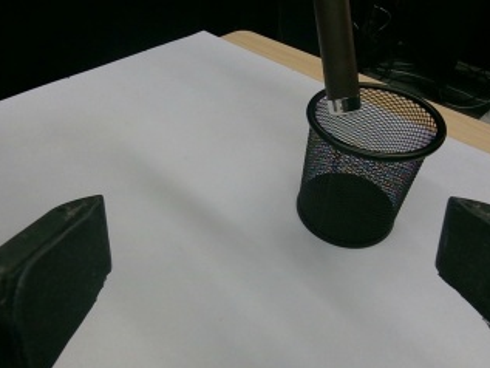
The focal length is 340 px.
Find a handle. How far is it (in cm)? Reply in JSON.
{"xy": [339, 51], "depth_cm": 18.1}
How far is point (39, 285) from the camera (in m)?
0.056
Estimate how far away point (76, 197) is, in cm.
30.7
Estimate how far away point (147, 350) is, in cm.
21.2
